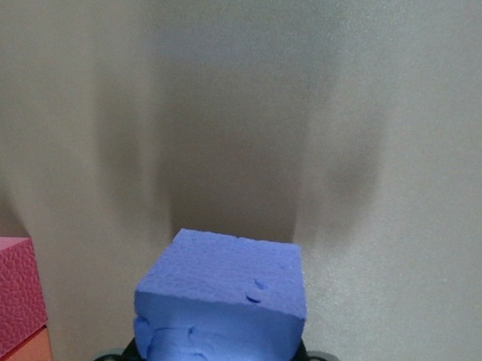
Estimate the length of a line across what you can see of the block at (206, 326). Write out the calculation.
Actual size ≈ 5.8 cm
Edges: (135, 326), (303, 326)
Size in the image = 303 - 135 = 168 px
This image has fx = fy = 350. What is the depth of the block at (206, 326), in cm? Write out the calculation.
Depth = focal length × actual size / size in the image = 350 × 5.8 / 168 = 12.1 cm
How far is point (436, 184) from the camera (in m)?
0.165
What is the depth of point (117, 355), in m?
0.124
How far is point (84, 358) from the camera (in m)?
0.227
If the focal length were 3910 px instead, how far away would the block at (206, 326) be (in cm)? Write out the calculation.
Depth = focal length × actual size / size in the image = 3910 × 5.8 / 168 = 135.0 cm
